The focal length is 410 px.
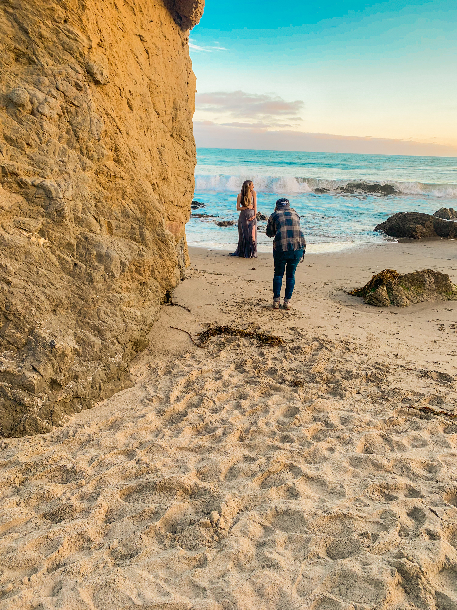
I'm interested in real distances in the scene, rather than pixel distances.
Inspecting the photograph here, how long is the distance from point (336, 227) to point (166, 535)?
14.6 m

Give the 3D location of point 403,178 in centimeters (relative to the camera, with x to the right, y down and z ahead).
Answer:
(1663, -1201, 3897)

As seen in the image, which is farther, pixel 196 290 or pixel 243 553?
pixel 196 290

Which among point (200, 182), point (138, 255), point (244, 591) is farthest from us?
point (200, 182)

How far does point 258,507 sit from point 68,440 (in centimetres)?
152

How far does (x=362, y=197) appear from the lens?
25.6 m

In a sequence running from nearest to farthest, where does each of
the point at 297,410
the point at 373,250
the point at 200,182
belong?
the point at 297,410 → the point at 373,250 → the point at 200,182

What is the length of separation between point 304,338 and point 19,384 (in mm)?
3259

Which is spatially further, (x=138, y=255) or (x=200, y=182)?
(x=200, y=182)

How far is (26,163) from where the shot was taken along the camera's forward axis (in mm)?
3447

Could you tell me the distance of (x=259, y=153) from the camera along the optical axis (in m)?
64.8

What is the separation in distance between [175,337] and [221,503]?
2787 millimetres

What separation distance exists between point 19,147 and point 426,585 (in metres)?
4.03

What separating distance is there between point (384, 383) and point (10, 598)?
3.45 m

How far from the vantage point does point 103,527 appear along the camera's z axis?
2312 mm

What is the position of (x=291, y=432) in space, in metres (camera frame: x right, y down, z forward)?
(0.50, 1.01, 3.27)

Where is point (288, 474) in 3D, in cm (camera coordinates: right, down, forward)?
(40, 114, 276)

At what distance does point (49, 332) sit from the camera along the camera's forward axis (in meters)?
3.38

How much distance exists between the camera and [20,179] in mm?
3379

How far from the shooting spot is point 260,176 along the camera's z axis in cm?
3250

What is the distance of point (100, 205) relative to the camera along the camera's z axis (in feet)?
13.2

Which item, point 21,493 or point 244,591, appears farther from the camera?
point 21,493

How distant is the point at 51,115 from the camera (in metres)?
3.54
